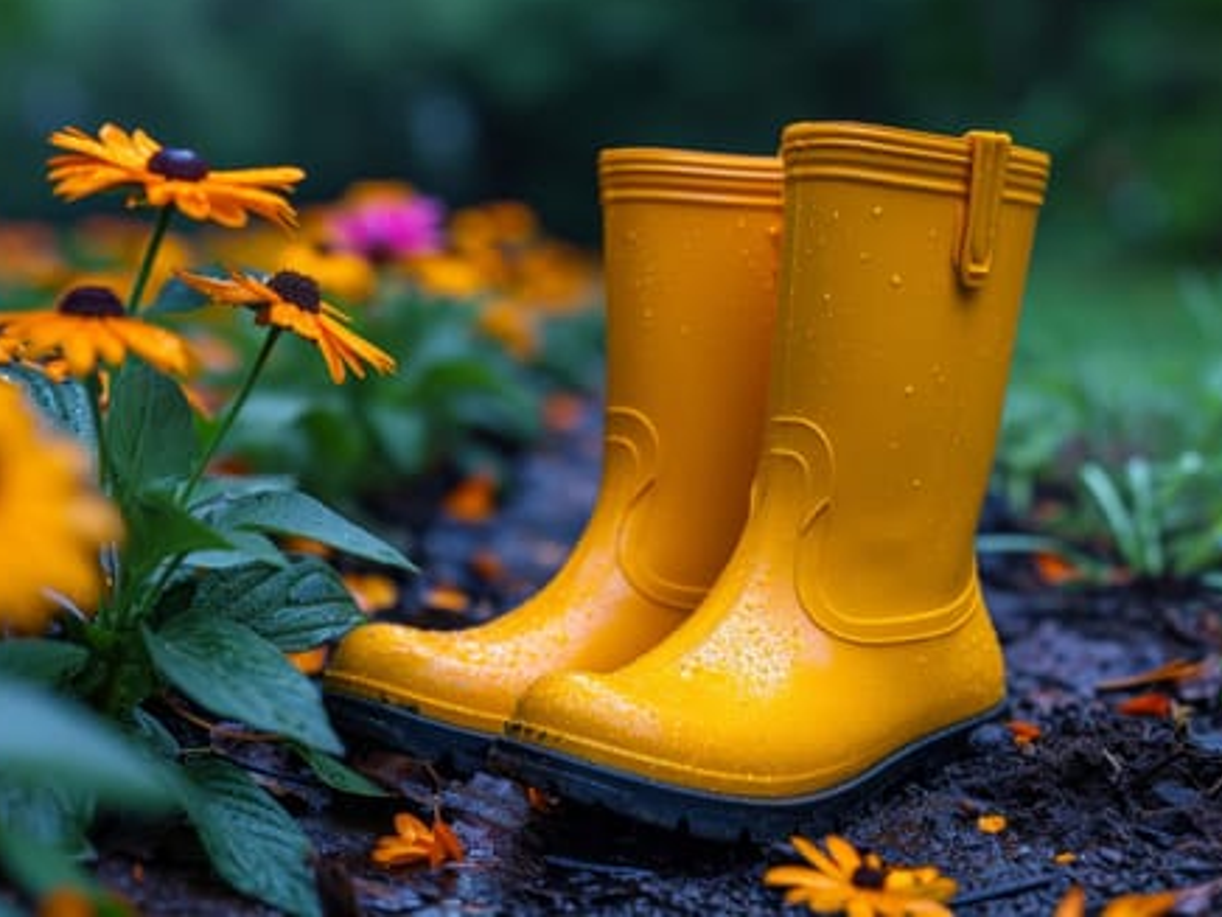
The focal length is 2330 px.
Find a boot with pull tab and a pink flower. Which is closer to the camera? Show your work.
Boot with pull tab: at (831, 511), depth ≈ 83.4 cm
Pink flower: at (385, 222), depth ≈ 138.1 cm
Compare the depths: 83.4 < 138.1
Closer: boot with pull tab
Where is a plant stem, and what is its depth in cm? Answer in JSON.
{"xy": [231, 413], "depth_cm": 74.3}
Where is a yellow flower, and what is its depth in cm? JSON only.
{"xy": [169, 178], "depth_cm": 71.6}
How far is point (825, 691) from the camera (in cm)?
81.1
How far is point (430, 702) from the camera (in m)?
0.839
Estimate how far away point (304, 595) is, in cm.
79.5
